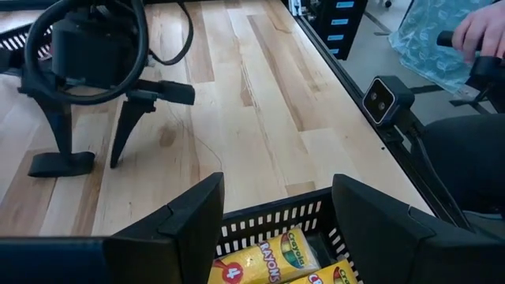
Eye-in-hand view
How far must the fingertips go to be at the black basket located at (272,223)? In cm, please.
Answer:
Approx. 9.9 centimeters.
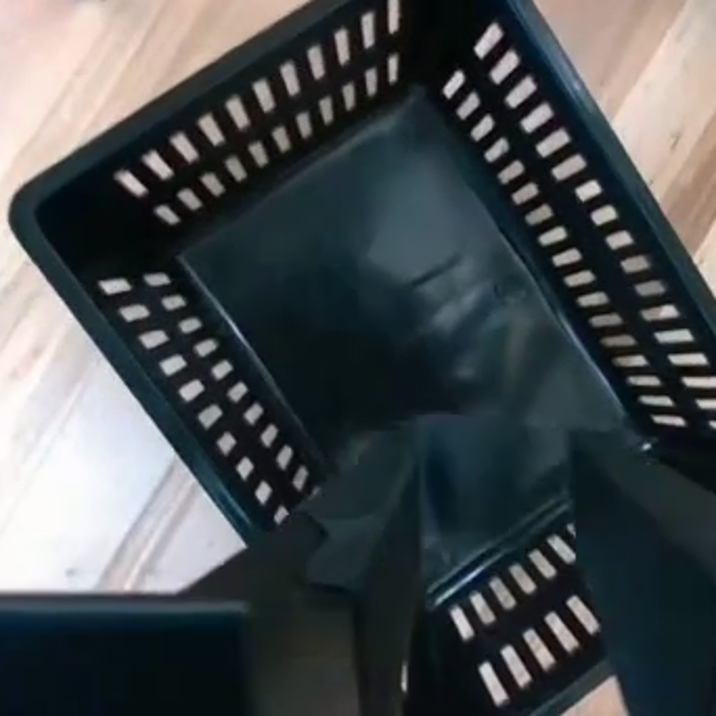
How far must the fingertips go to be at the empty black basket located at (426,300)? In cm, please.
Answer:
Approx. 9.2 centimeters.
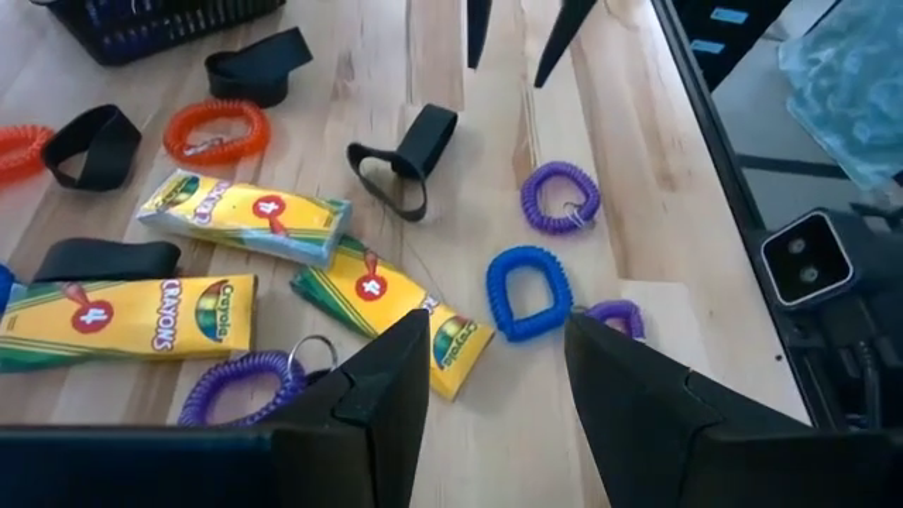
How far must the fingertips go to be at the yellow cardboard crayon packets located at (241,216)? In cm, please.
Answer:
Approx. 16.0 centimeters.
